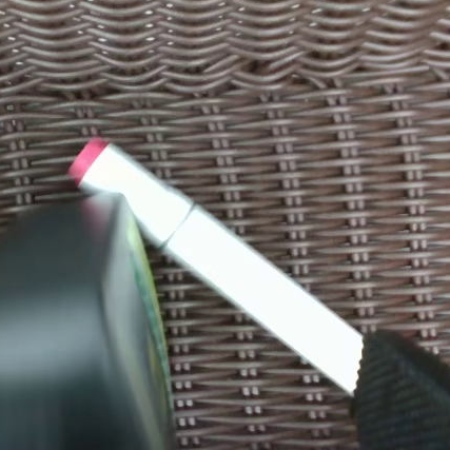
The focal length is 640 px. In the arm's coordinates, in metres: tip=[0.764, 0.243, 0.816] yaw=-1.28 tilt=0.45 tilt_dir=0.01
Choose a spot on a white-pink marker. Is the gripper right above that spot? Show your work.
White-pink marker: pixel (211, 256)
Spot straight below the gripper: (104, 299)
Gap right in the image ≈ 0.032 m
Gap up in the image ≈ 0.014 m
Image right, in the arm's axes = (cos(yaw), sin(yaw)) = (cos(-1.28), sin(-1.28)) = (0.287, -0.958)
Image up, in the arm's axes = (-sin(yaw), cos(yaw)) = (0.958, 0.287)
Move = gap right × image right + gap up × image up = 0.032 × (0.287, -0.958) + 0.014 × (0.958, 0.287) = (0.023, -0.027) m
Goal = tip + move = (0.764, 0.243) + (0.023, -0.027) = (0.787, 0.216) m
Length of the move = √(0.023² + (-0.027)²) = 0.035 m
Lined up (within 0.02 m)? 0.035 ≥ 0.02, so no
